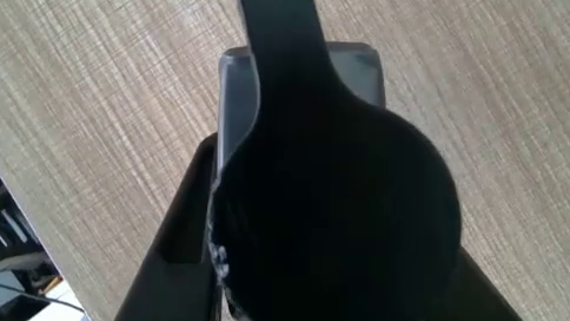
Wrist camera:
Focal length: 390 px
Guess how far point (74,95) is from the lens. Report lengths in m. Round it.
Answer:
about 0.17 meters
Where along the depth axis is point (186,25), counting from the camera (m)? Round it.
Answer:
about 0.18 meters
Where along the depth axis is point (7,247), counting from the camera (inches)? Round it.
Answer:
about 27 inches
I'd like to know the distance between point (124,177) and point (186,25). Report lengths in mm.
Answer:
about 76 millimeters
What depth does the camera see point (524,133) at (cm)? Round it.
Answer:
about 18 centimeters
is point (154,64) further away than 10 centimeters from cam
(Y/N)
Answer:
Y
